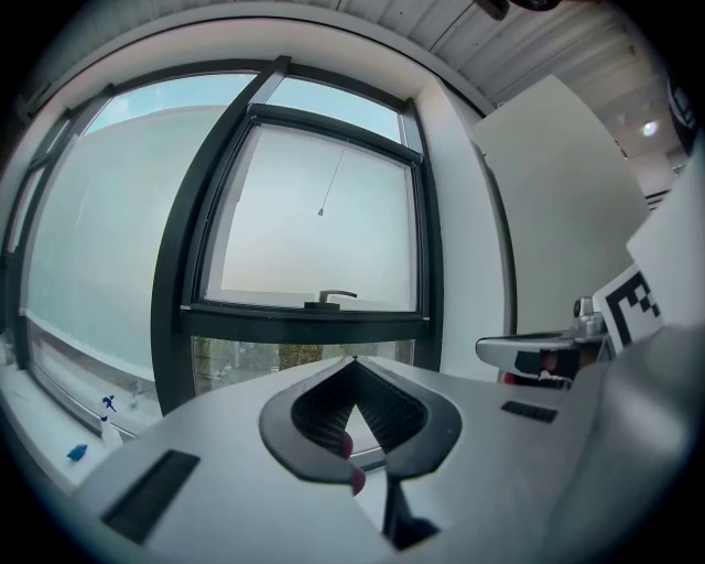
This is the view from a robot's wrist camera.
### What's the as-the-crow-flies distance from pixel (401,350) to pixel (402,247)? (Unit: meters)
0.468 meters

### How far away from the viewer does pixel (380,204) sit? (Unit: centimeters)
71.4 centimeters

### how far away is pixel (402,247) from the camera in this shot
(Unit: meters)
0.731 meters

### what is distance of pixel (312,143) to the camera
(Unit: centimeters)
62.1 centimeters

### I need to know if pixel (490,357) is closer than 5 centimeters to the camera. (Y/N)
N

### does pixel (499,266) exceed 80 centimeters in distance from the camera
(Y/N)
N

